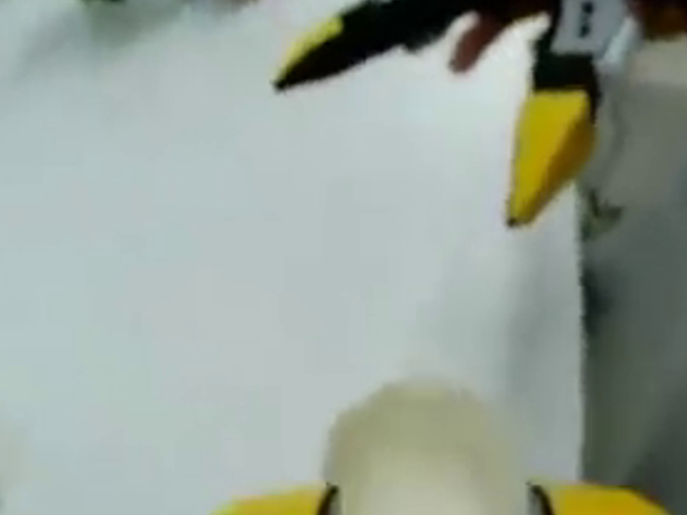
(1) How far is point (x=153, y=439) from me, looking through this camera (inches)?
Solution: about 11.3 in
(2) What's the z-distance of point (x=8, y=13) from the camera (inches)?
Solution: about 34.3 in
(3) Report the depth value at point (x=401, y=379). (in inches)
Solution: about 11.9 in
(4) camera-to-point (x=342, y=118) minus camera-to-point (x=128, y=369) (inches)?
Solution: about 5.9 in
